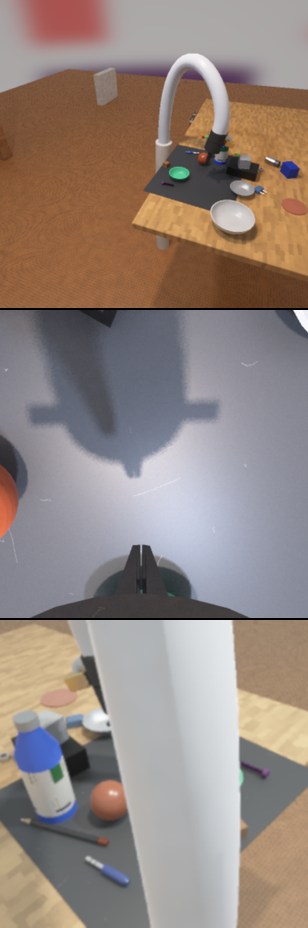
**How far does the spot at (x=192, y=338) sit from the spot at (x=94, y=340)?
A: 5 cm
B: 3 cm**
A

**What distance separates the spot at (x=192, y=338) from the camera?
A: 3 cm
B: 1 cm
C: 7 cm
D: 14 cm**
D

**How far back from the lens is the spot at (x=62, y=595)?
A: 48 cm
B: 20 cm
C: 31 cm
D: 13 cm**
B

